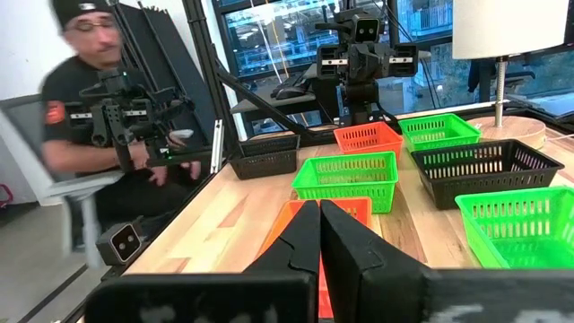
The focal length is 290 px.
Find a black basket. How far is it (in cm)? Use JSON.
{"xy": [265, 156], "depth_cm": 61.0}
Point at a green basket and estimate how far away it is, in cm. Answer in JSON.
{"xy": [350, 175], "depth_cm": 50.7}
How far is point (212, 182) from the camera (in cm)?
64.6
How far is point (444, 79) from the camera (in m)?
3.23
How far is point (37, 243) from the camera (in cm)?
211.9
